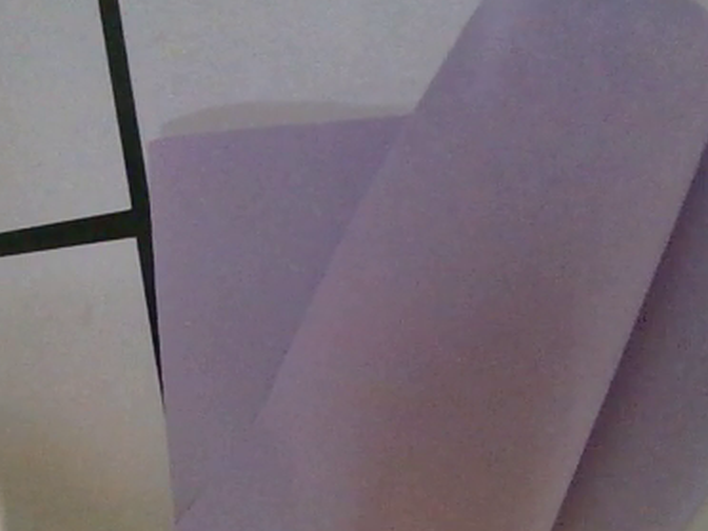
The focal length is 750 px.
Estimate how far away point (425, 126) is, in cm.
8.1
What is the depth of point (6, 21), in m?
0.115
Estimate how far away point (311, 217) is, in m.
0.093
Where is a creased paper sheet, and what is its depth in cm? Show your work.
Location: (408, 453)
Endpoints: (332, 255), (599, 406)
Apparent size = sqrt((599 - 332)^2 + (406 - 255)^2) = 307 px
Real size: about 3.5 cm
Depth = focal length * real size / apparent size = 750 * 3.5 / 307 = 8.6 cm
